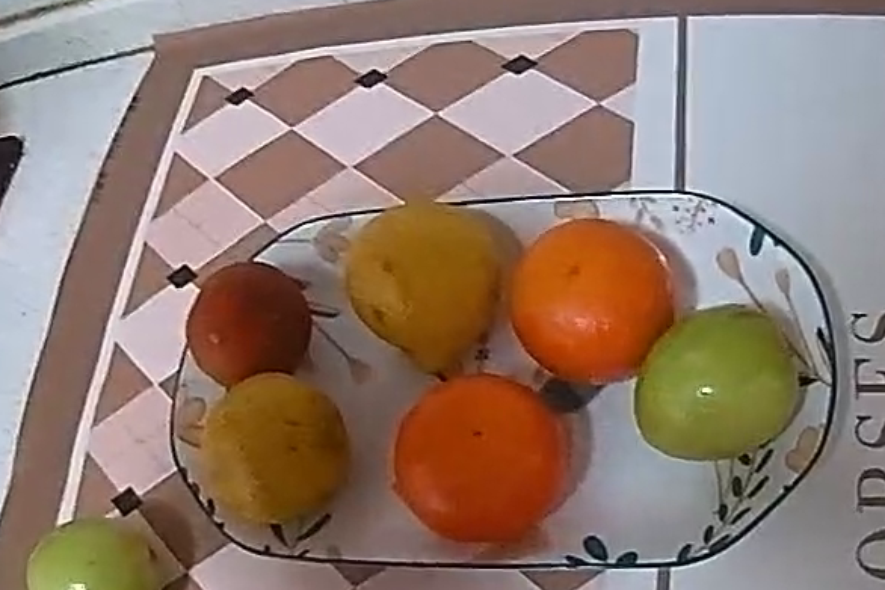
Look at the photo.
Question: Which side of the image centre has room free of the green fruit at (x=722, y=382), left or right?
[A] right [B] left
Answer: B

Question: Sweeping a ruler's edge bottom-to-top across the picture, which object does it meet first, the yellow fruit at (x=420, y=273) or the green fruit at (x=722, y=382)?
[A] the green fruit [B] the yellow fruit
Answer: A

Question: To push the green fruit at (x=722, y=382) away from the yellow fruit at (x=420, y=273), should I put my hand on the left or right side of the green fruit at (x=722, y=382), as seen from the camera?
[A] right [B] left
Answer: B

